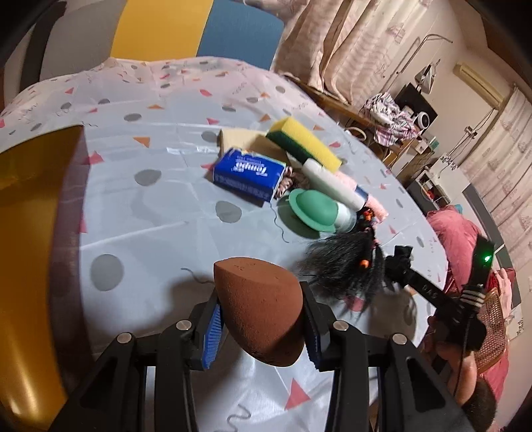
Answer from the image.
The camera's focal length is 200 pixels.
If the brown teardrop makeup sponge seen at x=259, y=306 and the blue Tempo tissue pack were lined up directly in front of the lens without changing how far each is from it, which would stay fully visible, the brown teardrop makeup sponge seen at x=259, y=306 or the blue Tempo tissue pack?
the brown teardrop makeup sponge
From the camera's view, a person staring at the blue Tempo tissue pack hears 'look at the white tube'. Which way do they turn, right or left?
right
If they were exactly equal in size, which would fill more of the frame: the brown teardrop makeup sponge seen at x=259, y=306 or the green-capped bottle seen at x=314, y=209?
the brown teardrop makeup sponge
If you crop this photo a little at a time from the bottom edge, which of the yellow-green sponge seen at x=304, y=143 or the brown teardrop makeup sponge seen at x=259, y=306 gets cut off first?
the brown teardrop makeup sponge
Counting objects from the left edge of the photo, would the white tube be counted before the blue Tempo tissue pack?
no
